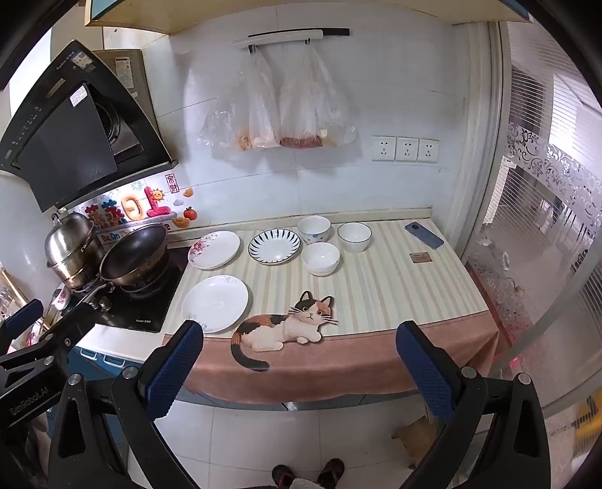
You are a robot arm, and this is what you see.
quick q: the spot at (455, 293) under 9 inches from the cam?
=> no
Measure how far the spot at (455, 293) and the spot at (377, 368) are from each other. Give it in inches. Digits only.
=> 12.8
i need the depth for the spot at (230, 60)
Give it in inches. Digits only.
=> 18.9
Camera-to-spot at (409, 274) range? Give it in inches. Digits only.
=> 25.6
